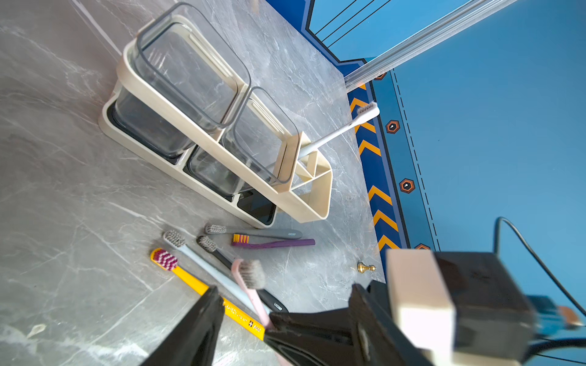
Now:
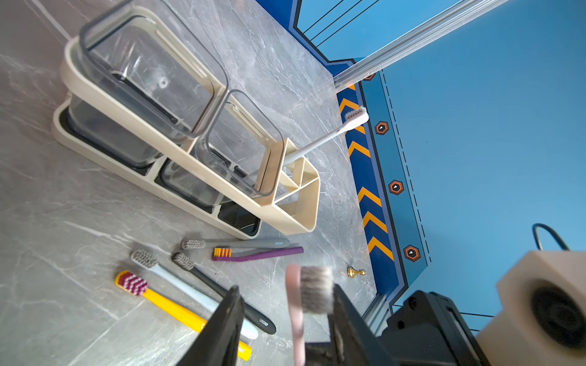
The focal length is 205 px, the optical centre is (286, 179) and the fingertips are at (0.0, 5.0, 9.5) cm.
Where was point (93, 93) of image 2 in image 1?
[142, 88]
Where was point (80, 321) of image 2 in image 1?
[123, 289]
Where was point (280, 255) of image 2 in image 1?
[292, 246]
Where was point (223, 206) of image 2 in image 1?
[242, 195]
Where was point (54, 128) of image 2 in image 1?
[102, 121]
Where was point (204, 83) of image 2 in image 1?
[228, 81]
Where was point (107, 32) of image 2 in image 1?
[154, 36]
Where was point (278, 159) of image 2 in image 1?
[294, 150]
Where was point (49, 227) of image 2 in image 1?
[98, 206]
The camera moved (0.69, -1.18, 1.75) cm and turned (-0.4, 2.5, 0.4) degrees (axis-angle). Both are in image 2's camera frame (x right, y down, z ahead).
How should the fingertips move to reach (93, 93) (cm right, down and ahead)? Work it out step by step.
Same point in image 1: (142, 88)
Lens distortion: small
Without the rotation = (142, 88) rotated by (0.4, -2.5, -0.4) degrees = (127, 84)
Disparity in x = 127 - 93 = 34 px
Pixels from centre = 127 - 286 = -159 px
Depth = (focal length * move right - pixels from centre * move ahead) / disparity = (205 * 0.69 - (-159) * 1.75) / 34 = (141.45 - (-278.25)) / 34 = 419.7 / 34 = 12.3 cm
Right of the camera ~ -11.6 cm
Down from the camera ~ -4.9 cm
From the fingertips = (right, down, depth) - fingertips = (-11.6, -4.9, 12.3) - (0.0, 5.0, 9.5) = (-11.6, -9.9, 2.8) cm
Between the fingers? no
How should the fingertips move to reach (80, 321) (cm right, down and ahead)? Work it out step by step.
Same point in image 1: (123, 289)
Lens distortion: small
Without the rotation = (123, 289) rotated by (0.4, -2.5, -0.4) degrees = (109, 292)
Disparity in x = 109 - 80 = 29 px
Pixels from centre = 109 - 286 = -177 px
Depth = (focal length * move right - pixels from centre * move ahead) / disparity = (205 * 0.69 - (-177) * 1.75) / 29 = (141.45 - (-309.75)) / 29 = 451.2 / 29 = 15.6 cm
Right of the camera ~ -15.7 cm
Down from the camera ~ 10.2 cm
From the fingertips = (right, down, depth) - fingertips = (-15.7, 10.2, 15.6) - (0.0, 5.0, 9.5) = (-15.7, 5.2, 6.1) cm
Between the fingers? no
